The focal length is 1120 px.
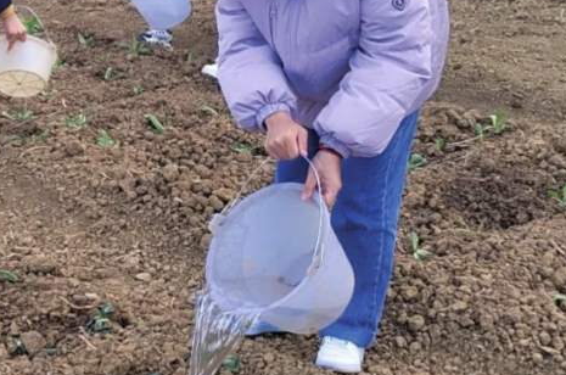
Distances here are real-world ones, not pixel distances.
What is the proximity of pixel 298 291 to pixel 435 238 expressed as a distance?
1.54m

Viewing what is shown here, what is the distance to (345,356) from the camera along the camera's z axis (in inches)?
119

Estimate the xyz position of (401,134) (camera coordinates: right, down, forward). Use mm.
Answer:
(282, -127, 2725)

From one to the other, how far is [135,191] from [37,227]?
15.7 inches

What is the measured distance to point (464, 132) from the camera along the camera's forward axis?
4621 millimetres

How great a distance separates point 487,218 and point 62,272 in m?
1.49

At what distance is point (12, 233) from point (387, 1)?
5.97ft

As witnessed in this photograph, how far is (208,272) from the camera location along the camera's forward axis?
2.58 meters

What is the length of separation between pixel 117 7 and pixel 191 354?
12.6ft

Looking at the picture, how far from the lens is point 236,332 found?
2.56 m

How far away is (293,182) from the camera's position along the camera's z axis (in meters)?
2.81

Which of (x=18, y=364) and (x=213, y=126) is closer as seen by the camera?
(x=18, y=364)

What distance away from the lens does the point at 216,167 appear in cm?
423

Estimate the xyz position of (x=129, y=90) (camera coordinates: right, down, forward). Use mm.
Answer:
(-697, -440, 5055)

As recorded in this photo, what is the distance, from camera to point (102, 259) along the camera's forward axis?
3.63 meters

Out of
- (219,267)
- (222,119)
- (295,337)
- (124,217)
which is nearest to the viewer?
(219,267)

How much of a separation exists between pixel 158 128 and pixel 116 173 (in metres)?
0.50

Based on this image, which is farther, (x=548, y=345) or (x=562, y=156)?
(x=562, y=156)

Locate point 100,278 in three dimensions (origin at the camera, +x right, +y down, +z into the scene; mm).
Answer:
(-575, 285, 3488)

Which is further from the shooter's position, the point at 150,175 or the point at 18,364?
the point at 150,175

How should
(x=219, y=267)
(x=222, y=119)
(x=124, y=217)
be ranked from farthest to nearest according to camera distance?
(x=222, y=119) → (x=124, y=217) → (x=219, y=267)

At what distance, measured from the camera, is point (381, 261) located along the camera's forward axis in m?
2.94

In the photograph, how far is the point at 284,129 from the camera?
2.47m
